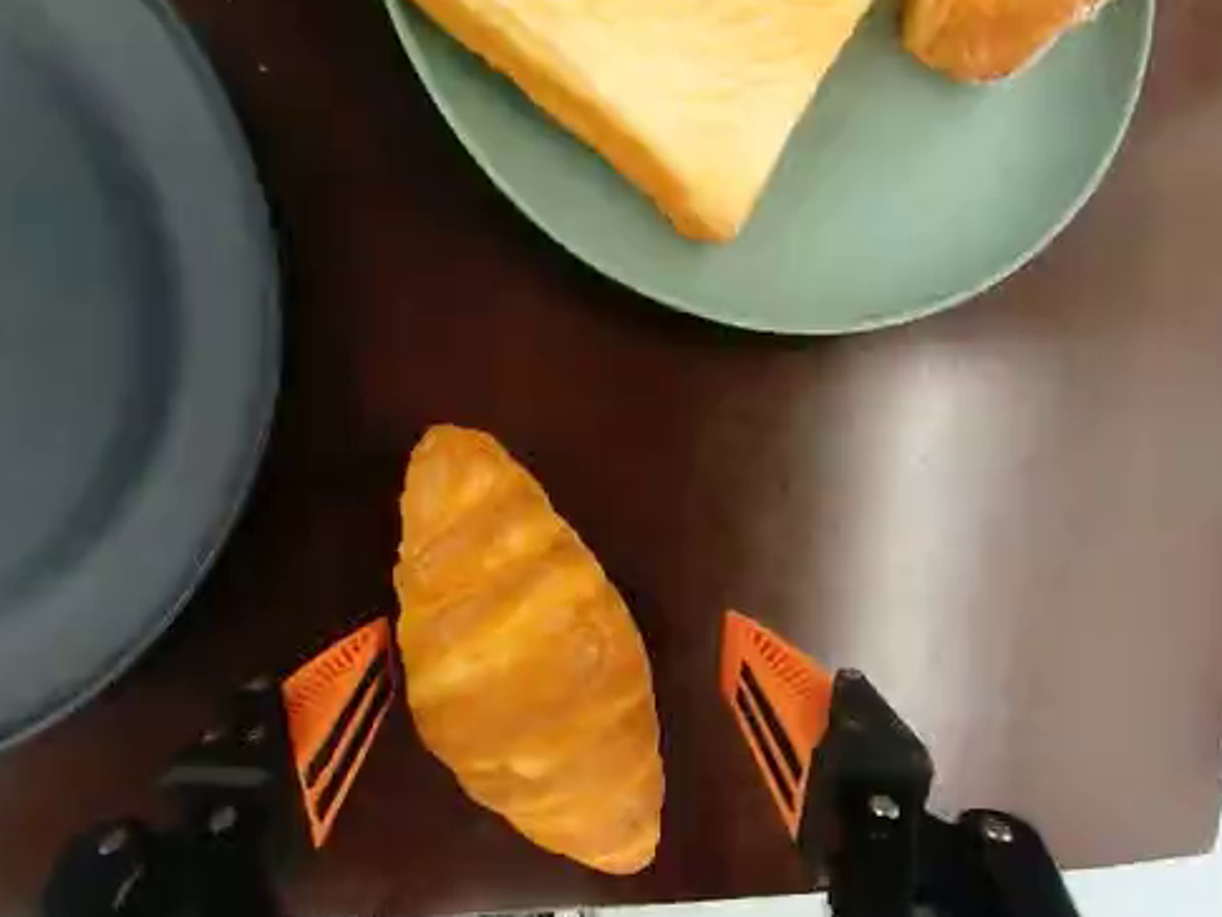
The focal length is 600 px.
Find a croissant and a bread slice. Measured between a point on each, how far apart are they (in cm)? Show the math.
Croissant: pixel (520, 643), depth ≈ 15.1 cm
Bread slice: pixel (676, 28), depth ≈ 15.8 cm
Offset across the image ≈ 16.7 cm
Depth offset = 15.8 − 15.1 = 0.7 cm
Distance = √(offset across the image² + depth offset²) = √(16.7² + 0.7²) = 16.7 cm
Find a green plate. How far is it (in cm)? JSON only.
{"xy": [918, 185], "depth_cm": 19.6}
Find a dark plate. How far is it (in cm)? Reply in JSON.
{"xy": [6, 343], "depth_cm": 16.0}
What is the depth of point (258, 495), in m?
0.179
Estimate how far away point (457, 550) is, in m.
0.156
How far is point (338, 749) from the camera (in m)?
0.147
